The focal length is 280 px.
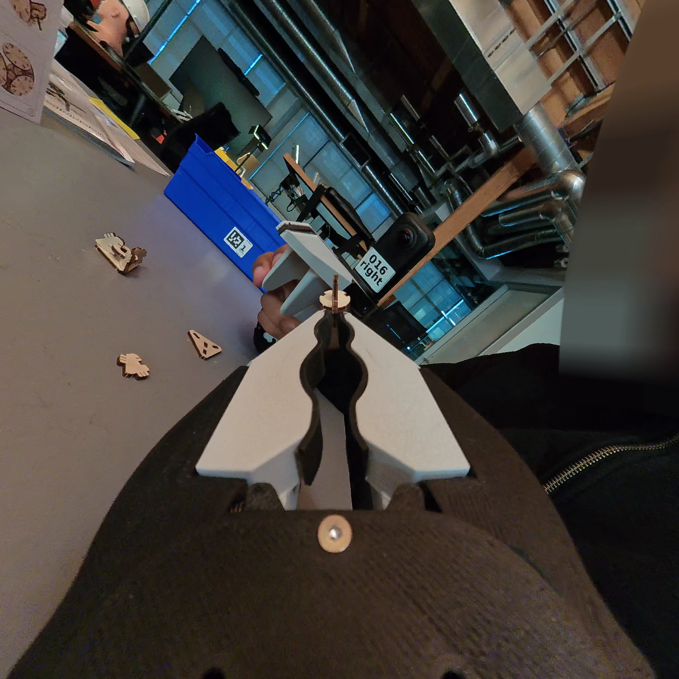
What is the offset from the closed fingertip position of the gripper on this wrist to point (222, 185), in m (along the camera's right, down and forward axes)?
(-0.182, -0.225, 0.292)

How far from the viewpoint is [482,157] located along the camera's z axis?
108.39 inches

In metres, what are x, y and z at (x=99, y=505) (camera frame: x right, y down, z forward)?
(-0.087, 0.060, 0.103)

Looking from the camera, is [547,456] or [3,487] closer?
[3,487]

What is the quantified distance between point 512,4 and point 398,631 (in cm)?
395.0

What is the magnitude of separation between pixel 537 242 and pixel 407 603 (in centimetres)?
397.4

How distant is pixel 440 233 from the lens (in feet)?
9.353

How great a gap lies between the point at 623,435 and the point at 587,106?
3.415 metres

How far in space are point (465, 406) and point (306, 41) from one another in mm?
6171

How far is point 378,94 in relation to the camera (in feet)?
13.318

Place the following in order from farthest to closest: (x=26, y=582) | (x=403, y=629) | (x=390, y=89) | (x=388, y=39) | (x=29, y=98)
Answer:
(x=390, y=89)
(x=388, y=39)
(x=29, y=98)
(x=26, y=582)
(x=403, y=629)

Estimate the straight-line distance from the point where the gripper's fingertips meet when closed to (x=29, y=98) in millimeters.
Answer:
377

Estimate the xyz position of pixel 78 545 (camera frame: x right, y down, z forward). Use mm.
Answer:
(-83, 66, 91)

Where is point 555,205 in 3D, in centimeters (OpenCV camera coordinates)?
(178.2, -110.3, 234.7)

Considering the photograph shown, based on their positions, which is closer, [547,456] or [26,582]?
[26,582]

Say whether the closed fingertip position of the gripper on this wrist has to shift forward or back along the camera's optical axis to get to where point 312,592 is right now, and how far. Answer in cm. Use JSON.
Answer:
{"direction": "back", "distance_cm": 10.9}

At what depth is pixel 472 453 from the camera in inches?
2.68

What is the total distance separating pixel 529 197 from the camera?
246.3cm

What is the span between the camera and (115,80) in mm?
1832

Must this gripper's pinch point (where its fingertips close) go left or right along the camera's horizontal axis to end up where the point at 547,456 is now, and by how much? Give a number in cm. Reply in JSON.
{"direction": "right", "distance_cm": 16.3}

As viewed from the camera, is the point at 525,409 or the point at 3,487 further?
the point at 525,409

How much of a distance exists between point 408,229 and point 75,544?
292mm

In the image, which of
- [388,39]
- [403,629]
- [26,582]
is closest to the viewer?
[403,629]

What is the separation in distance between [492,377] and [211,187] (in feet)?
1.594

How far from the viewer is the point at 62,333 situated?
0.459 ft

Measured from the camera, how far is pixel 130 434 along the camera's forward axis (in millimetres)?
130

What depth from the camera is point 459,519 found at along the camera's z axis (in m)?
0.056
